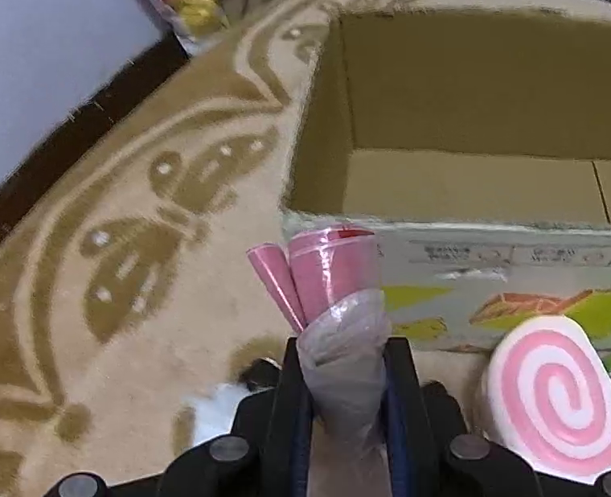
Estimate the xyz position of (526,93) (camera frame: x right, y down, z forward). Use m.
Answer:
(0.129, -0.091, 0.262)

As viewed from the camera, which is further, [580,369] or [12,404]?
[12,404]

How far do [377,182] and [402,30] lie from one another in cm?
9.9

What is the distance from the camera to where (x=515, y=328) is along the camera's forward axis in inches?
7.66

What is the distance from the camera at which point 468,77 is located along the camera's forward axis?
0.263 meters

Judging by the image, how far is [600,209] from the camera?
270 millimetres

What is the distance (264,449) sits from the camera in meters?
0.079

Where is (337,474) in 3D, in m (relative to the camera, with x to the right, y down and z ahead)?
(0.006, 0.052, 0.106)

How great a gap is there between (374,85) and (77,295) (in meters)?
0.237

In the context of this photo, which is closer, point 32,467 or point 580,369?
point 580,369

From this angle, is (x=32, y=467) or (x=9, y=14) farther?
(x=9, y=14)

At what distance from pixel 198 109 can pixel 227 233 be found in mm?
163

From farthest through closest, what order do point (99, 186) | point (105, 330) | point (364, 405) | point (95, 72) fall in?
point (95, 72), point (99, 186), point (105, 330), point (364, 405)

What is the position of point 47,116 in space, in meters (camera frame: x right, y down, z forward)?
(-0.632, -0.310, 1.060)

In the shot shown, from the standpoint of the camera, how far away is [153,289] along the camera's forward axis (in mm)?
294

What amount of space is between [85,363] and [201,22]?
1.043m

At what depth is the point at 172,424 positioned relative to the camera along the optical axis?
0.240m

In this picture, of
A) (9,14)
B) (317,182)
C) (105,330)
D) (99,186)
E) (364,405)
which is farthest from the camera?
(9,14)

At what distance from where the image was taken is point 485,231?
0.499 feet

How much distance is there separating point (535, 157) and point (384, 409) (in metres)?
0.262

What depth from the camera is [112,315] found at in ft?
0.989

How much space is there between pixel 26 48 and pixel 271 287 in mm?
1119

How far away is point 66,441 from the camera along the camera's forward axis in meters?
0.235
